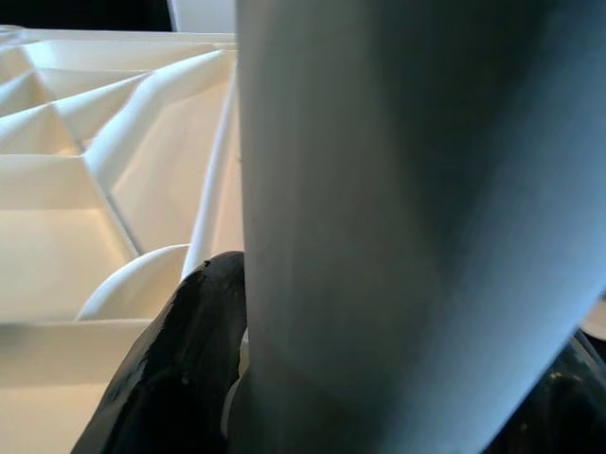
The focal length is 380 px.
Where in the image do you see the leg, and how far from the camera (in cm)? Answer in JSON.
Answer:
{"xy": [398, 209], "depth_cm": 5.1}

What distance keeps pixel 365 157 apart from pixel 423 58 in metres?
0.014

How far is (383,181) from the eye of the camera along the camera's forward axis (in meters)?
0.050

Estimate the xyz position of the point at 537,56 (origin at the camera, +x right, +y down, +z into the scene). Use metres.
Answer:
(0.026, -0.018, 0.041)

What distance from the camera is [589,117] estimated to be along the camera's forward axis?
0.043 metres

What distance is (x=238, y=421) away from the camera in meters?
0.071

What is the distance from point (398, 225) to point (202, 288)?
4.1 centimetres

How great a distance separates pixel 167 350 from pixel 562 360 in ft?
0.211

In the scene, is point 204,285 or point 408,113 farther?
point 204,285

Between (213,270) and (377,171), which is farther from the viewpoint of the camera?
(213,270)

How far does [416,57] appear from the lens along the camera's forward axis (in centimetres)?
4.3

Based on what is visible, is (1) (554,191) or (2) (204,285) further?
(2) (204,285)

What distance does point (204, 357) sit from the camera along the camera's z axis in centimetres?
6.2

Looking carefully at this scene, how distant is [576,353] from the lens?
0.061 m

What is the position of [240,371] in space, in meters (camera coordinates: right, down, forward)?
(-0.013, 0.030, 0.076)

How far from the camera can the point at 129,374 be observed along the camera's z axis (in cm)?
6.0

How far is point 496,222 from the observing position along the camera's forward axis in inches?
1.91
